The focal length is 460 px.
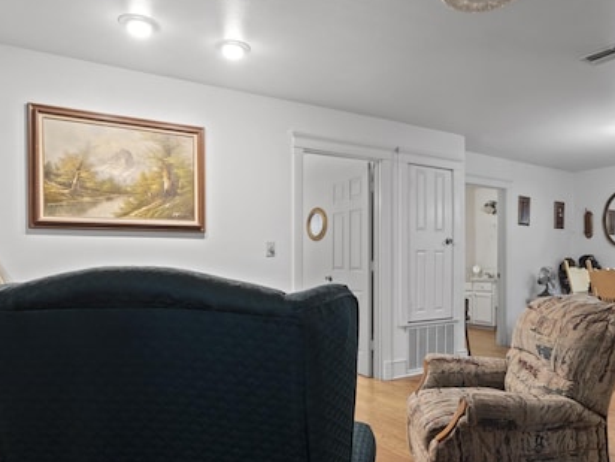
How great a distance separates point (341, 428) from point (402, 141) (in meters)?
3.73

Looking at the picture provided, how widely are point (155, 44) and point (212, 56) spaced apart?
32 centimetres

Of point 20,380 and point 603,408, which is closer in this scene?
point 20,380

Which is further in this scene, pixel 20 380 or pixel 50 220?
pixel 50 220

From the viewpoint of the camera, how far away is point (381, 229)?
4.11 metres

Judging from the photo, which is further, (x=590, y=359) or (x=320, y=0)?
(x=320, y=0)

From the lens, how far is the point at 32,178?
9.37 ft

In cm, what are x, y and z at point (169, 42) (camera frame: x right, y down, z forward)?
(-77, -106, 274)

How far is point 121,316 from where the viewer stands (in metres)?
0.77

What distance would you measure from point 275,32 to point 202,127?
1.01 m

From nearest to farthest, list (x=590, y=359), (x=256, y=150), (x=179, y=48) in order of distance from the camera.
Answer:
(x=590, y=359), (x=179, y=48), (x=256, y=150)

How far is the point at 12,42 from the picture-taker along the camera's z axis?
284 centimetres

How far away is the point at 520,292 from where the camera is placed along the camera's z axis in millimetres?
5863

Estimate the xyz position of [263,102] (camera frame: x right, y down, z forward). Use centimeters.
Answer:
(-32, -98, 359)

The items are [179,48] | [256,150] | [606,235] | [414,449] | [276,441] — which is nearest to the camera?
[276,441]

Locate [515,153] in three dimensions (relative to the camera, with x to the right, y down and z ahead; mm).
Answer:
(2585, -959, 5424)

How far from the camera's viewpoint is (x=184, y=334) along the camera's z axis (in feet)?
2.51

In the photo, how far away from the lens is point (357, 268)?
168 inches

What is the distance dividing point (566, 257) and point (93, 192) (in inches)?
245

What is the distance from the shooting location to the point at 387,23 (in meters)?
2.40

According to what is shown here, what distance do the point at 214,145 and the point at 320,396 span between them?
2.84 m

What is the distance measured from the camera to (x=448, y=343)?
4.49 metres

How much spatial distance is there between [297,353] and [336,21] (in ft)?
6.95
